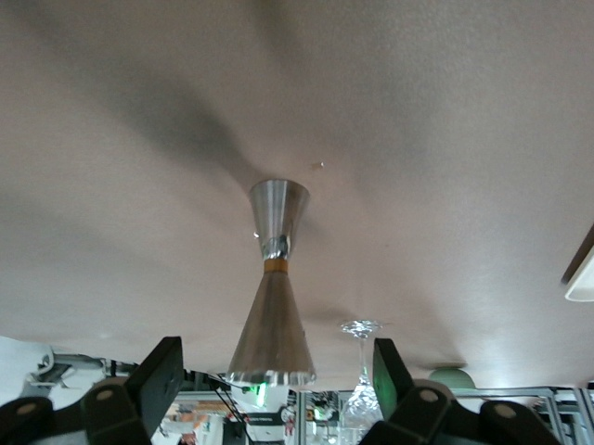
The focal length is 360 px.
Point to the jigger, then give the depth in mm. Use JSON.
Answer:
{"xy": [271, 297], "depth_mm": 199}

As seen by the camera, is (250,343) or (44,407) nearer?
(44,407)

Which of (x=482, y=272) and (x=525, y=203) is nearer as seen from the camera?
(x=525, y=203)

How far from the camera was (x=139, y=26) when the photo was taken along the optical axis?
0.451ft

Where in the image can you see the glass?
(362, 389)

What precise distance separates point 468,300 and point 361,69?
379 millimetres

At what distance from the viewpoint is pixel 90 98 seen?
169mm

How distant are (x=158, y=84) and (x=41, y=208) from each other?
0.533ft

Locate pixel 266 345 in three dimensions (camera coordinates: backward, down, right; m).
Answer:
(-0.175, 0.058, -0.016)

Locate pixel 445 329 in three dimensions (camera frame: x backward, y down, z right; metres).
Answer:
(-0.584, 0.168, 0.237)

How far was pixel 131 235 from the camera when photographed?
0.965 ft

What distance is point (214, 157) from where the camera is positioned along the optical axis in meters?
0.207

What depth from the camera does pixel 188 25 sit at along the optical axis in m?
0.137

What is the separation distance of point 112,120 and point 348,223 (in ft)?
0.559

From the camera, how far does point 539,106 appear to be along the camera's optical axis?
171mm

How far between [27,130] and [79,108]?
38 millimetres

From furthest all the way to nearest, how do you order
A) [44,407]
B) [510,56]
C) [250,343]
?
[250,343] > [510,56] > [44,407]

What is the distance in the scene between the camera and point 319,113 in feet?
0.585

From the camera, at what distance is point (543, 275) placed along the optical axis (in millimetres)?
369
